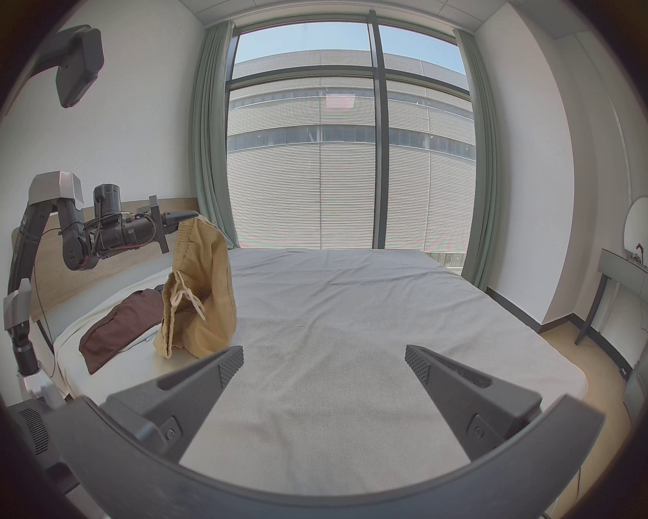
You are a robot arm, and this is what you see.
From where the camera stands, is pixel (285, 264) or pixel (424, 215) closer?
pixel (285, 264)

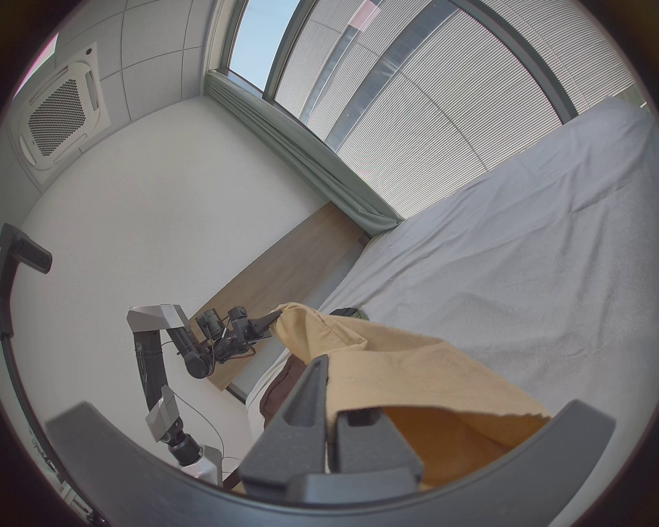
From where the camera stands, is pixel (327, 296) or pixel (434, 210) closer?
pixel (434, 210)

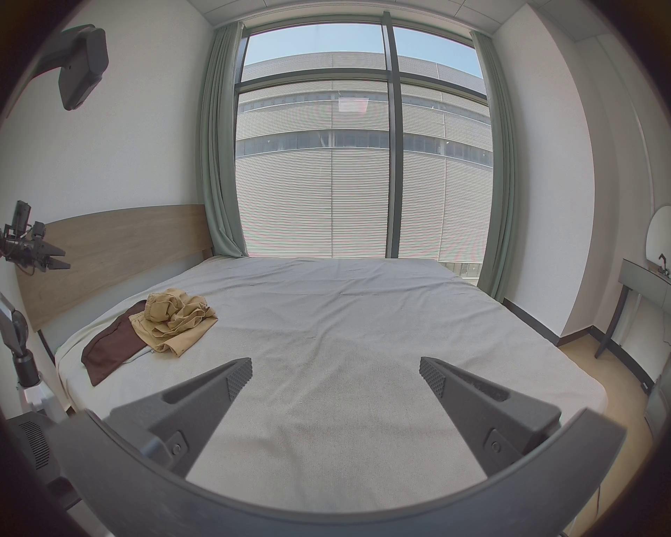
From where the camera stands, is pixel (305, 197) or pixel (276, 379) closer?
pixel (276, 379)

